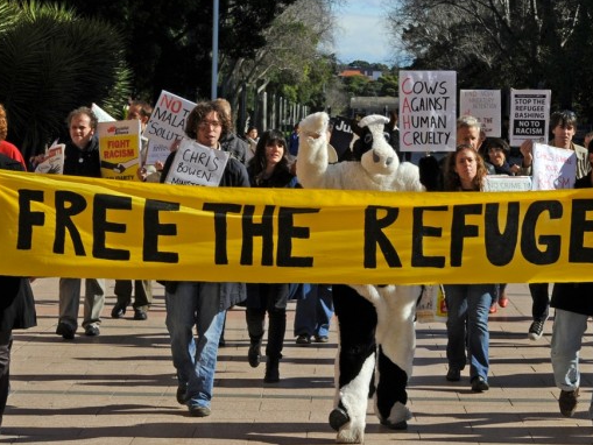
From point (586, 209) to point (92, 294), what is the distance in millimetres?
5060

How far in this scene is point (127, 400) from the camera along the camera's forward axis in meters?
8.61

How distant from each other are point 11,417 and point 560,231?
11.0 feet

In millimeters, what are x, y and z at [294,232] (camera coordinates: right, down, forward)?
(-13, 54, 7409)

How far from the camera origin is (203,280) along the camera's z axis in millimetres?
7428

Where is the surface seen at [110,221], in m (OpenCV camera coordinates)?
(-1.01, 0.00, 7.39)

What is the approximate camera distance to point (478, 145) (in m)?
10.8

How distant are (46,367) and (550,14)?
3952cm

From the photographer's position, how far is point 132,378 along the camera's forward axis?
370 inches

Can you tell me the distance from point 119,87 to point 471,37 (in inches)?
942

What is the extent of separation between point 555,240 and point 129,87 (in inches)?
1192

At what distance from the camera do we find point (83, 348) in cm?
1058

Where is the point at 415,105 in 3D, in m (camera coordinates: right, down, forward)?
(1.12, -1.10, 12.68)

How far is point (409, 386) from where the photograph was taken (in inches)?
365

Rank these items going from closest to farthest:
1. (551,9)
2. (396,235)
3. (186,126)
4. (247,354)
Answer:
(396,235)
(186,126)
(247,354)
(551,9)

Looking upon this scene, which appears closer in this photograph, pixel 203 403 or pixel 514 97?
pixel 203 403

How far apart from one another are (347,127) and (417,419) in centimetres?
218

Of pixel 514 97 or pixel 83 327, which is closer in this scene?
pixel 83 327

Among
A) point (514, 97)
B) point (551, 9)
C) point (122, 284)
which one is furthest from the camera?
point (551, 9)

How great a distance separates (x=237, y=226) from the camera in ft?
24.3

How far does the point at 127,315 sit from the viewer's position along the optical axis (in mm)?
12713

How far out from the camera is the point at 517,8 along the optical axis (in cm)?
5160

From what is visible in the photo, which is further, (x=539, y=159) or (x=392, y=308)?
(x=539, y=159)
